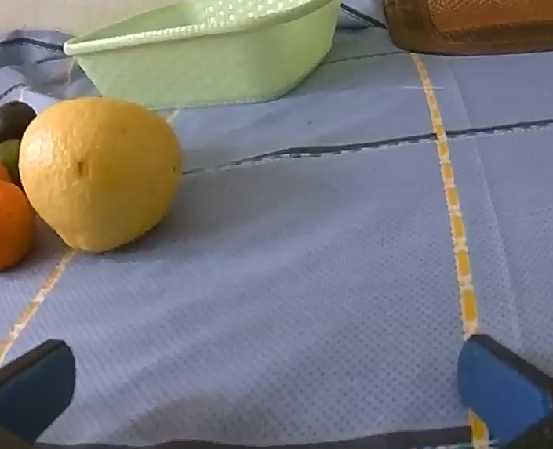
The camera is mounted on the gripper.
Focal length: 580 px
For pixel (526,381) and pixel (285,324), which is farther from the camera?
pixel (285,324)
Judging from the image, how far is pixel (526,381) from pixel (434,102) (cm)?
23.7 cm
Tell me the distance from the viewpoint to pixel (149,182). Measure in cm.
21.7 cm
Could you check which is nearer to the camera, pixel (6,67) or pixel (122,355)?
pixel (122,355)
